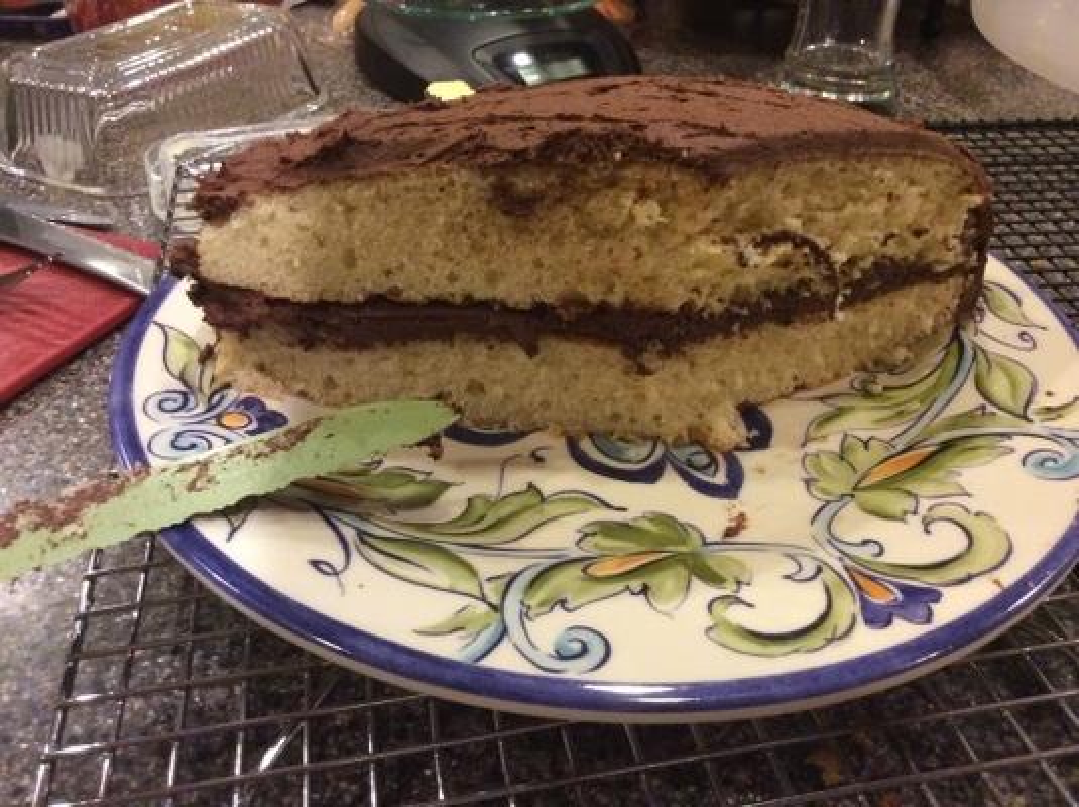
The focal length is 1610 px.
which of point (539,604) and the chocolate filling layer at (537,317) does the camera see from farther away Answer: chocolate filling layer at (537,317)
Can you measure point (497,499) to the layer cake at (591,253)? Use cm. No need to be exact. Number only. Answer: 7
Depth of the layer cake at (591,253) from the viewer? Use cm. No need to be exact. Number only. Answer: 43
Range to point (906,529)? Use cm. No need to be exact. Number only. Answer: 38
